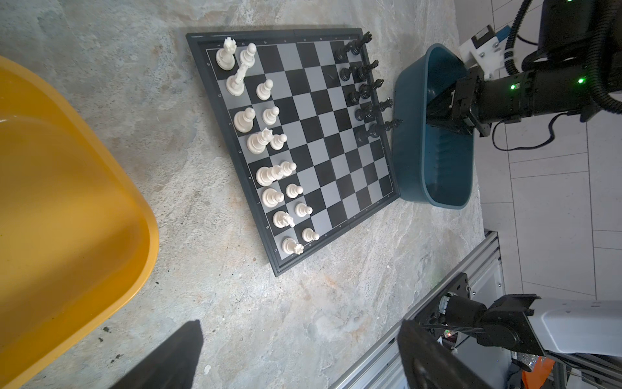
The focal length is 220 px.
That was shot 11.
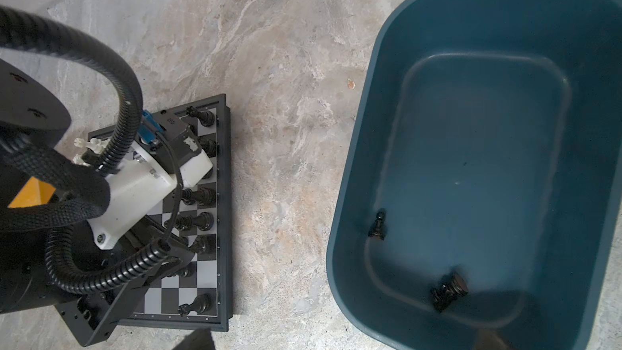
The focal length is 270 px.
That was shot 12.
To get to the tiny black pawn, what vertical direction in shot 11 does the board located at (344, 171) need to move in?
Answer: up
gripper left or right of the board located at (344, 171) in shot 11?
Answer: left
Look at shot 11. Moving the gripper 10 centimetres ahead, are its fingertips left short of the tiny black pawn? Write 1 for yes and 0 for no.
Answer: 1
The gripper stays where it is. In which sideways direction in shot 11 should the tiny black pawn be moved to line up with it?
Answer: left
